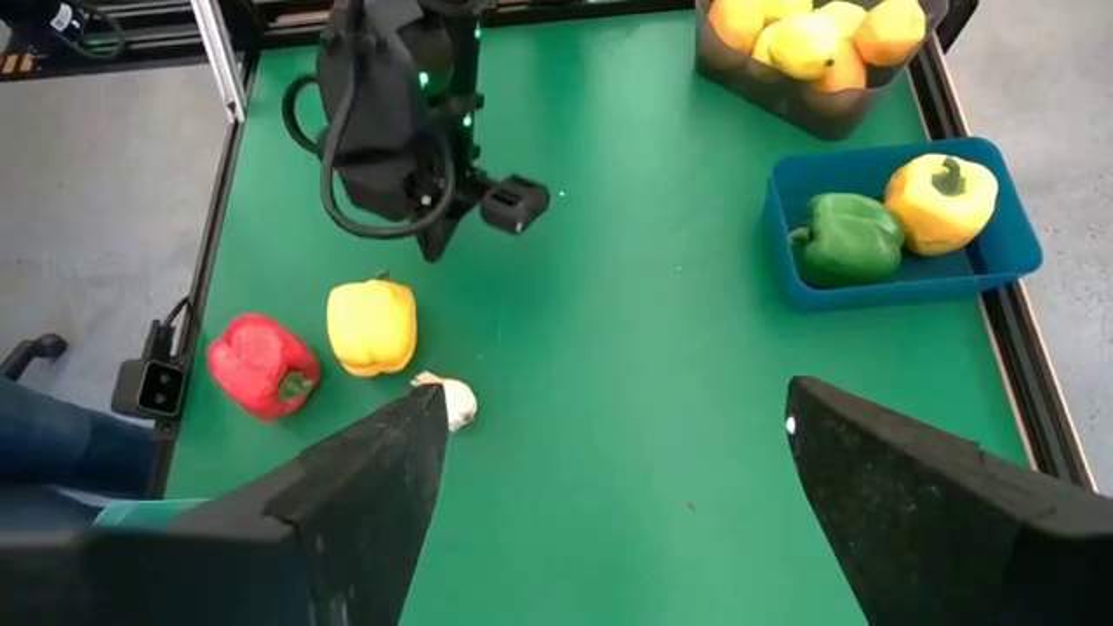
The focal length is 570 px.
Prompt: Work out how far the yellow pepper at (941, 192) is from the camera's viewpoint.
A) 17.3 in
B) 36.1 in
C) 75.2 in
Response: A)

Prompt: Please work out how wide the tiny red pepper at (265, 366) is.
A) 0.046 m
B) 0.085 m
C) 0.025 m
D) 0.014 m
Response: B)

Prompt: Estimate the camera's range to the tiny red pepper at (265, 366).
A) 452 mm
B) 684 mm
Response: A)

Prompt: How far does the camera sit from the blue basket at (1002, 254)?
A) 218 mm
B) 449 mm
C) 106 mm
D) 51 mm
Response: B)

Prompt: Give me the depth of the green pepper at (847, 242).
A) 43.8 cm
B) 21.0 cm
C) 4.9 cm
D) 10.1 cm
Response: A)

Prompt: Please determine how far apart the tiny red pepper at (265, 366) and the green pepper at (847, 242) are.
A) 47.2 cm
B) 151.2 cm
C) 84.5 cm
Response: A)

